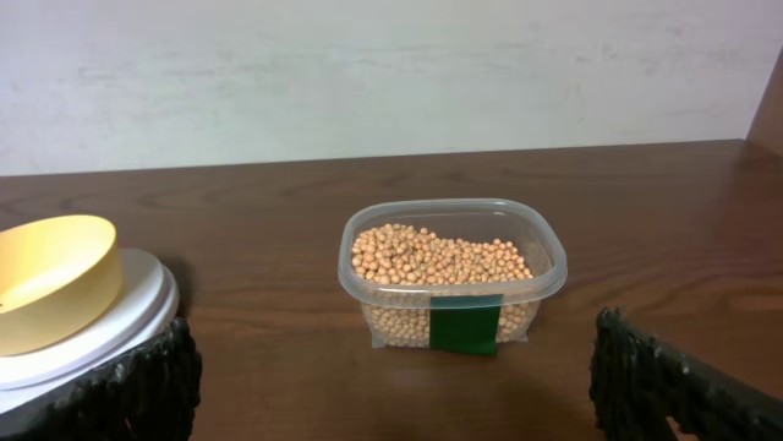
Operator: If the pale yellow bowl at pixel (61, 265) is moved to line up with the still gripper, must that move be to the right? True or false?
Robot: true
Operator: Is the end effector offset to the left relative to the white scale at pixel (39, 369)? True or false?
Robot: false
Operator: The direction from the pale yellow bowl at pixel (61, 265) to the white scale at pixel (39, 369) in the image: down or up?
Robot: down
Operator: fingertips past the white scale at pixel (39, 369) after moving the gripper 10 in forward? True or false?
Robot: true
